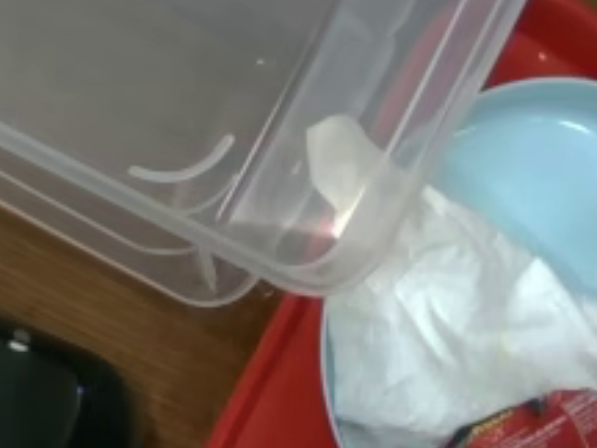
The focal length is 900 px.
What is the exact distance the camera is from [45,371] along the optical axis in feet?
0.973

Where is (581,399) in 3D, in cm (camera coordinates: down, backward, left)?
(6.2, -32.7, -9.7)

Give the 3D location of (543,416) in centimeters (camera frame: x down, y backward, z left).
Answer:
(6.7, -32.2, -8.3)

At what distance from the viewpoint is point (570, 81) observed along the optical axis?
357mm

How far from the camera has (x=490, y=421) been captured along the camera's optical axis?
1.047 feet

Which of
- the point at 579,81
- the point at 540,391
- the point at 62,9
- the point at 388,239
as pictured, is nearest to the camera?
the point at 388,239

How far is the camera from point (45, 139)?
0.294m

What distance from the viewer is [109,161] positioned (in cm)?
30.2

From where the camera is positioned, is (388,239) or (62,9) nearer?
(388,239)

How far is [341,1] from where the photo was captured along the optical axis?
0.334 metres

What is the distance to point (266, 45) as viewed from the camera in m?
0.324

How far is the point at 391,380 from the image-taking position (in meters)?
0.314

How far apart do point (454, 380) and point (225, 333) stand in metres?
0.081

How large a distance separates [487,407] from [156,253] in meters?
0.127

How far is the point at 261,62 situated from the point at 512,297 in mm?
122

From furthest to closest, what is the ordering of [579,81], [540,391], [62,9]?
[579,81]
[540,391]
[62,9]

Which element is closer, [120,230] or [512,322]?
[120,230]

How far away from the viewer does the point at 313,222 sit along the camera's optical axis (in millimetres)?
250

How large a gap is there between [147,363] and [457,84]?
0.474ft

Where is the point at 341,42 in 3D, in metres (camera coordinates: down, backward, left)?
(-0.063, -0.333, -0.013)

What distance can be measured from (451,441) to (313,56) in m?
0.143

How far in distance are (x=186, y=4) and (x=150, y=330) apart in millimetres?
113
